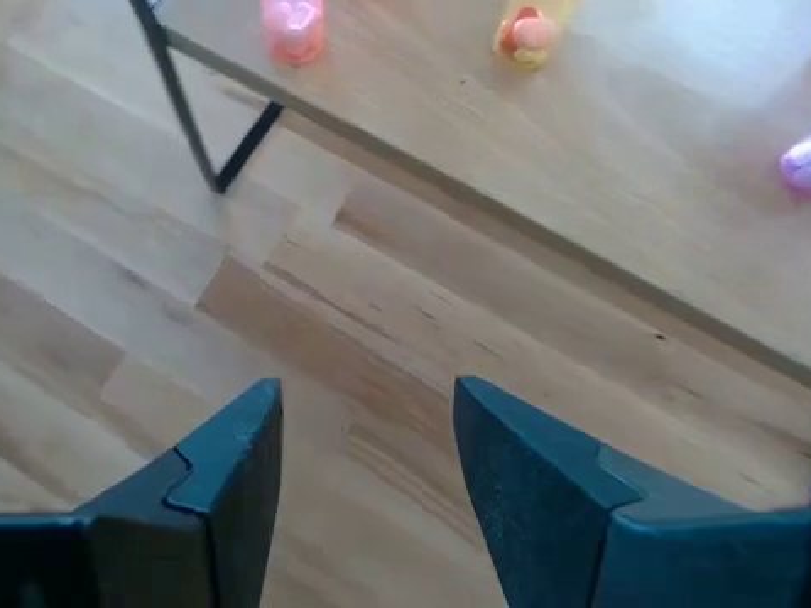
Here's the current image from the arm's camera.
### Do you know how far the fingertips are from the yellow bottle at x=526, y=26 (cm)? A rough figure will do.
16

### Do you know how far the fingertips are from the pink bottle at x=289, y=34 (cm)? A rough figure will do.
15

